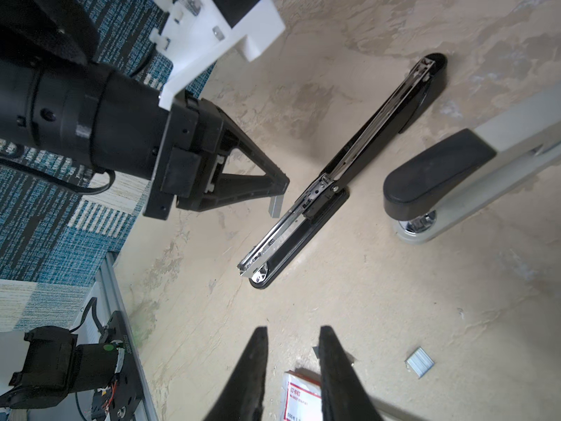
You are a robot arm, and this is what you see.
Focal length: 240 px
1. What's the z-distance of pixel (32, 84) from the camera (inches)? Tell me briefly.
Around 4.8 in.
2. Is the red-and-white staple box seen at (301, 397) or is pixel (26, 362) the farther one from the camera? Tell me briefly.
I'd go with pixel (26, 362).
3. Give the 3D distance separating pixel (26, 362) and the red-and-white staple box seen at (301, 397). I need it in inches. Tell me briefly.
Roughly 14.8 in in a straight line.
4. depth from camera for pixel (482, 367)
I need it in inches. Tell me briefly.
About 5.8 in from the camera.
5. How far does the camera sit from pixel (378, 17) (inches)? Tell me briefly.
Somewhere near 11.7 in.
